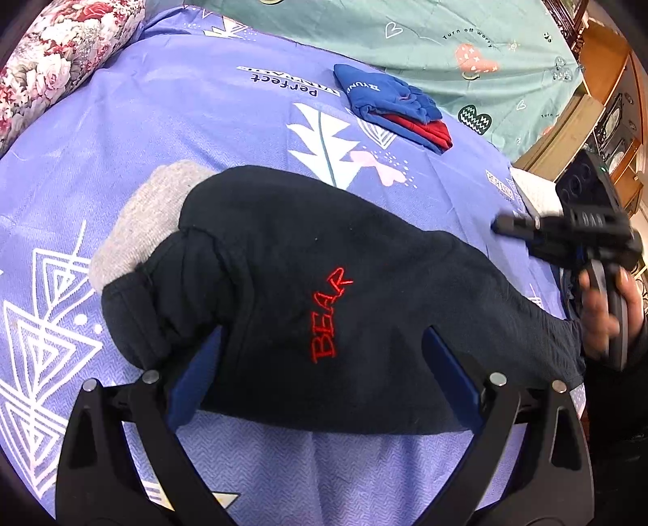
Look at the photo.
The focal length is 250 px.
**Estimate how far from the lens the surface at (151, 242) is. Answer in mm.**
96 mm

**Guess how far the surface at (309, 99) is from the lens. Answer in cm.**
30.7 cm

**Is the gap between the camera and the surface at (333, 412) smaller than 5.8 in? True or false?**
True

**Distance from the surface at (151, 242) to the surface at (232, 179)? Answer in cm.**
5.3 cm

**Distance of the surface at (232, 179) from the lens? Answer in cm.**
12.0 cm

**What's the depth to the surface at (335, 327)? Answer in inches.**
5.0 in

